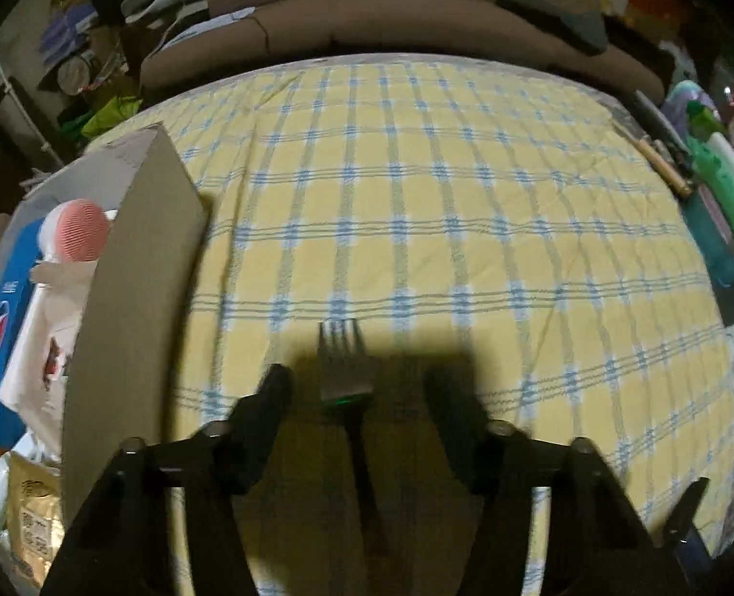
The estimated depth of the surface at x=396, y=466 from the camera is 10 cm.
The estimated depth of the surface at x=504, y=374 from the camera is 12 cm.
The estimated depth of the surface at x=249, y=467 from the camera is 7 cm.
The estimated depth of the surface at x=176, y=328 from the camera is 13 cm.
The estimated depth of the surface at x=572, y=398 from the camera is 11 cm.
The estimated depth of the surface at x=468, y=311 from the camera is 13 cm.
